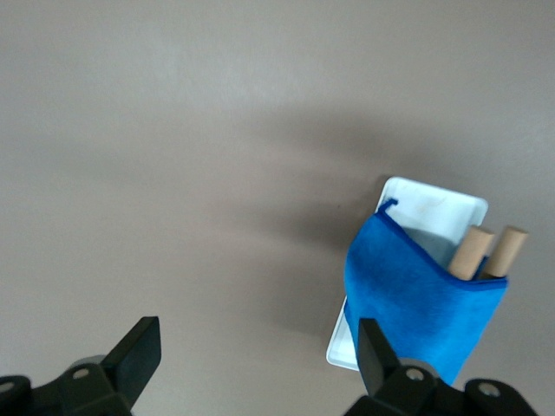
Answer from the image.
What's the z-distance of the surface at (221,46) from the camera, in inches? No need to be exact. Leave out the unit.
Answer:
13
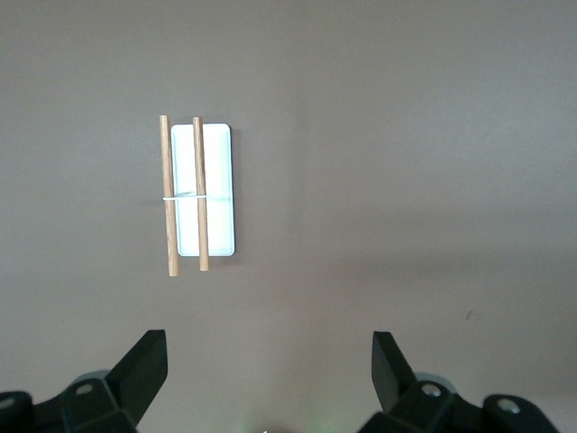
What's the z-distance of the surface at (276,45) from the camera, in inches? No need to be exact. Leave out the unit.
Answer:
24
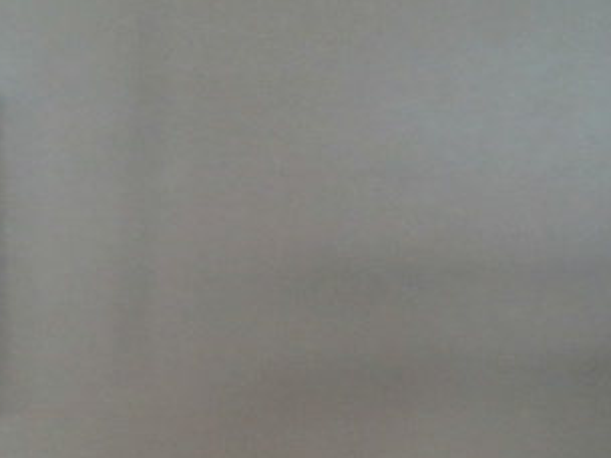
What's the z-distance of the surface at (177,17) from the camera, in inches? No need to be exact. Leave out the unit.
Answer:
24
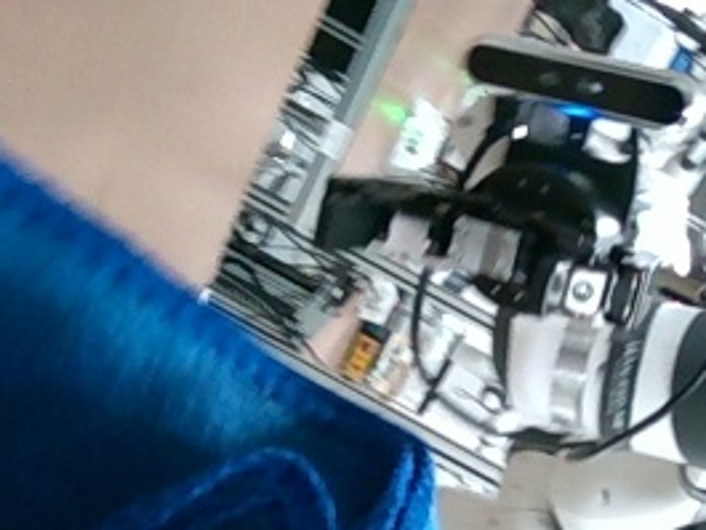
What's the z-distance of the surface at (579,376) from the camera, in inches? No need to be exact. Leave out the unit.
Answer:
18
